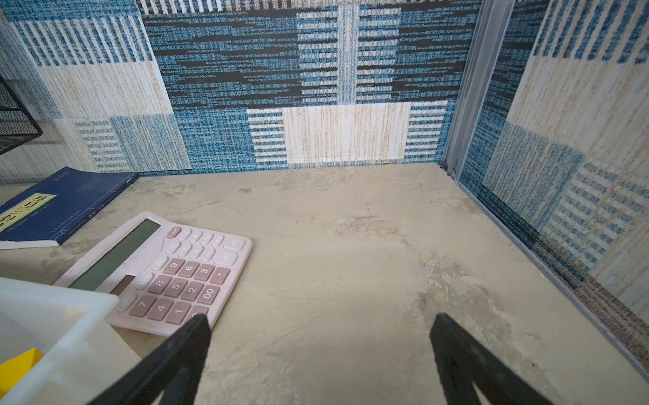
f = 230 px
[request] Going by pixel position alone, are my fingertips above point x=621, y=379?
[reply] yes
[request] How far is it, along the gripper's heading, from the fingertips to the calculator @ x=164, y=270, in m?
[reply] 0.121 metres
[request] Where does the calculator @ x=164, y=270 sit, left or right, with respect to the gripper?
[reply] left
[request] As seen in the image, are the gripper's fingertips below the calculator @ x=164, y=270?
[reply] yes
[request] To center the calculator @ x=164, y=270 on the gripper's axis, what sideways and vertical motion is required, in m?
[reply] left 0.160 metres, then down 0.081 metres
